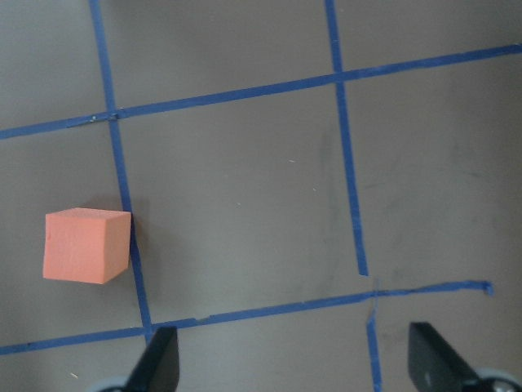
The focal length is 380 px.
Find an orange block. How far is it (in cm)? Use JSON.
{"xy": [87, 240], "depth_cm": 35.1}
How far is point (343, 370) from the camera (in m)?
0.416
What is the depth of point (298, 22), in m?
0.387
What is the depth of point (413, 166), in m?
0.396
